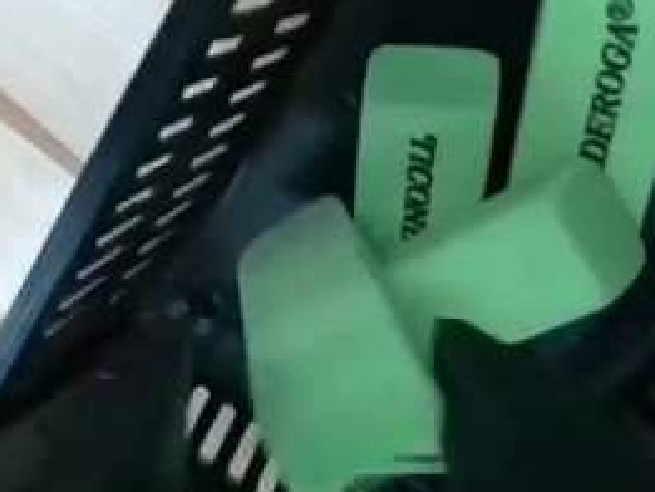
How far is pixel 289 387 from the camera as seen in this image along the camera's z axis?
126mm

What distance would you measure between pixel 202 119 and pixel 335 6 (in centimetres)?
3.6

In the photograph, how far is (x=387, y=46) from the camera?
13.3cm

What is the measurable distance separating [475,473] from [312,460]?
0.140 feet

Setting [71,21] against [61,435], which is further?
[71,21]

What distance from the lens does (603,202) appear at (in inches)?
5.03

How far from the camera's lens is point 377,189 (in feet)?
0.459

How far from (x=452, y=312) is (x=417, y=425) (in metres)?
0.019

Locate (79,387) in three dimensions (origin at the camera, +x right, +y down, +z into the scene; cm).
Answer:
(-2.6, 1.5, 8.2)

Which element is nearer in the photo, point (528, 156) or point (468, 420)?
point (468, 420)

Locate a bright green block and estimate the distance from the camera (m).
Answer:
[332,347], 0.123 m

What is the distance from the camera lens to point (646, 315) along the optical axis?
15.6cm

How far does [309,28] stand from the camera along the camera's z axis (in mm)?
139

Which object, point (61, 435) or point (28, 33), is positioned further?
point (28, 33)

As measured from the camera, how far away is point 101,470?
0.065 m

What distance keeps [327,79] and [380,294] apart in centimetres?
4.4

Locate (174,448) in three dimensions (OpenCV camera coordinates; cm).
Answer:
(-1.6, 2.1, 8.5)

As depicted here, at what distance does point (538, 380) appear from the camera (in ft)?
0.289
